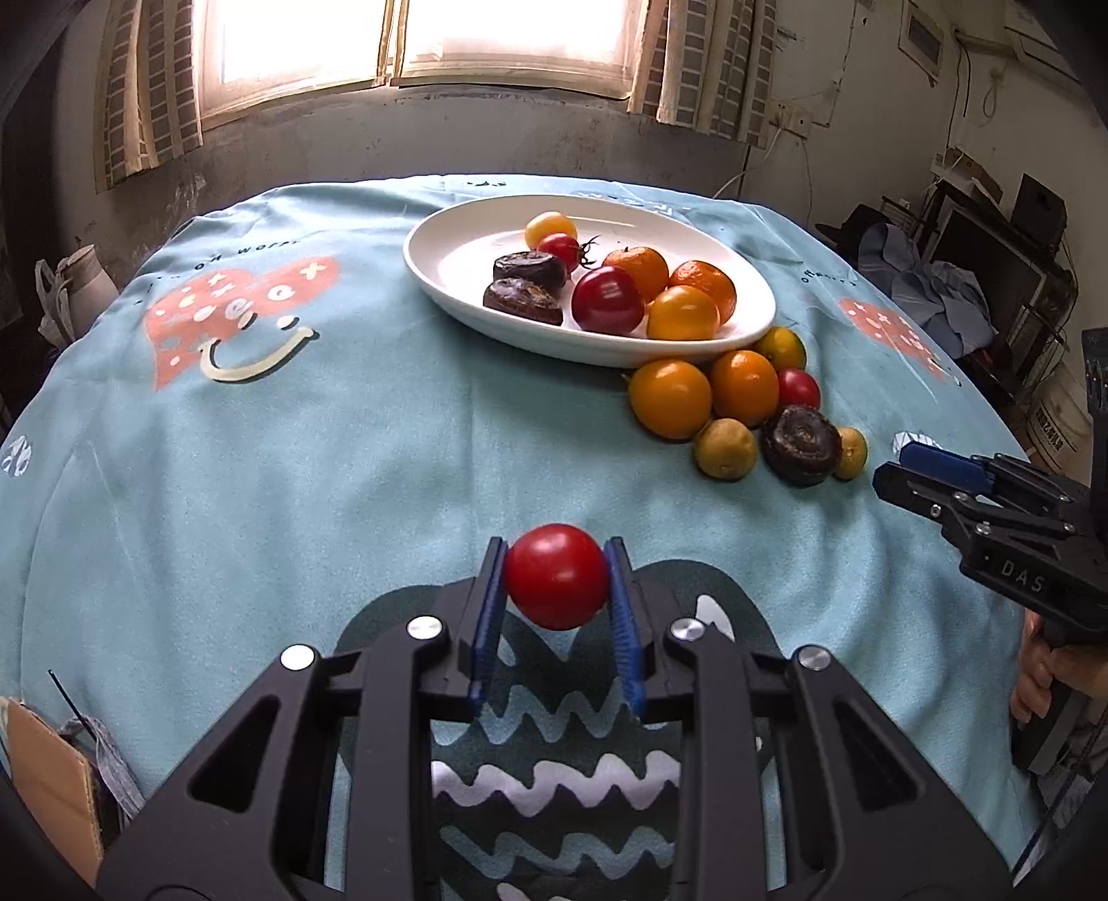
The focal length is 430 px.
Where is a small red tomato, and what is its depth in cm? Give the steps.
Location: (555, 570)
Edge pixels: (520, 609), (595, 542)
Span in the image = √((595 − 520)² + (609 − 542)²) = 101 px
Actual span ≈ 2.6 cm
Distance = focal length × actual span ÷ span in the image = 430 × 2.6 ÷ 101 = 11.1 cm
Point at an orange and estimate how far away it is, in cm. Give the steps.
Location: (671, 392)
Edge pixels: (629, 400), (711, 400)
Span in the image = 711 − 629 = 82 px
Actual span ≈ 3.8 cm
Distance = focal length × actual span ÷ span in the image = 430 × 3.8 ÷ 82 = 19.9 cm
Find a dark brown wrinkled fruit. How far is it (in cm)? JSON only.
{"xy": [802, 445], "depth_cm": 18.0}
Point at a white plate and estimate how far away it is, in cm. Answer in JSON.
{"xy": [451, 248], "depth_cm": 28.7}
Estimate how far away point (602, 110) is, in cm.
79.0
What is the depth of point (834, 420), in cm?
21.9
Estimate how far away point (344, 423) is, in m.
0.17
